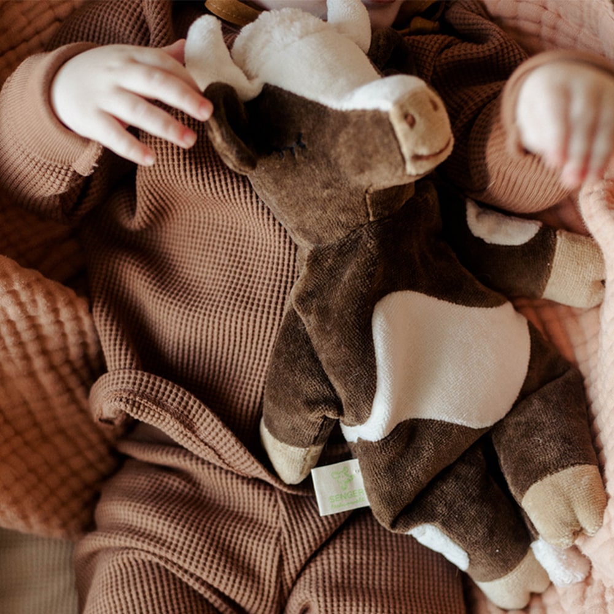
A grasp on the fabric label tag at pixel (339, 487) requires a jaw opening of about 0.03 m.
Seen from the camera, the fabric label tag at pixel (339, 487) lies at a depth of 0.52 m.
